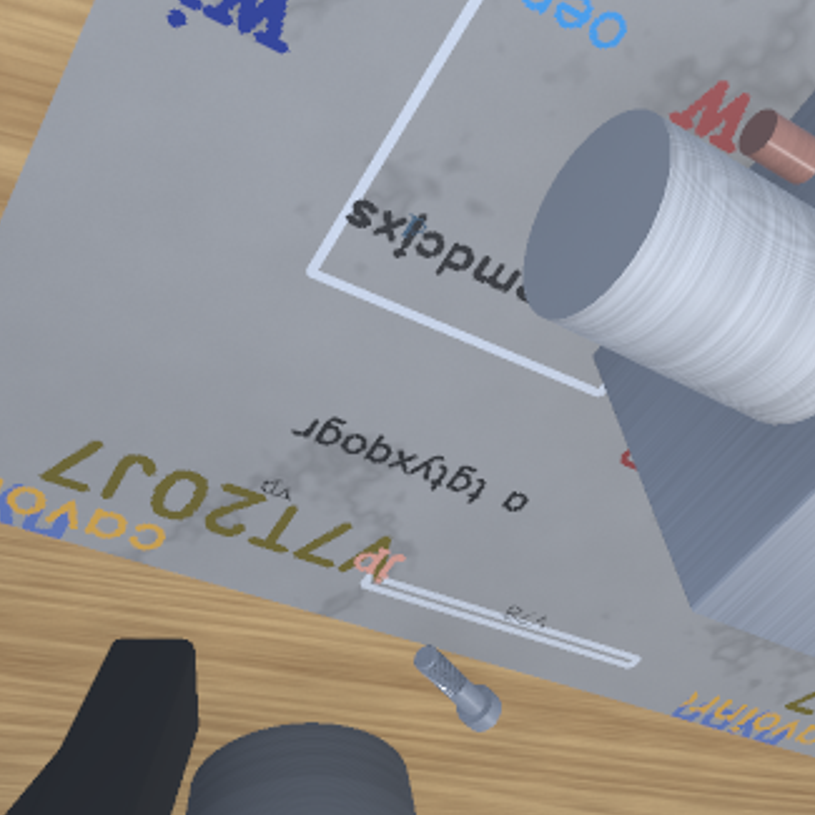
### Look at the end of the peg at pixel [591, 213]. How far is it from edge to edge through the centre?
0.039 m.

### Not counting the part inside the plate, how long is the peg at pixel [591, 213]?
0.051 m.

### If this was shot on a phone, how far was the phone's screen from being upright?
50 deg.

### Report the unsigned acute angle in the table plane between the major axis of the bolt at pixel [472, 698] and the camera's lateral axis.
58 deg.

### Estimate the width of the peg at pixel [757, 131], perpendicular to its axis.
0.010 m.

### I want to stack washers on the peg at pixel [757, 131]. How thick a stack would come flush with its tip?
0.014 m.

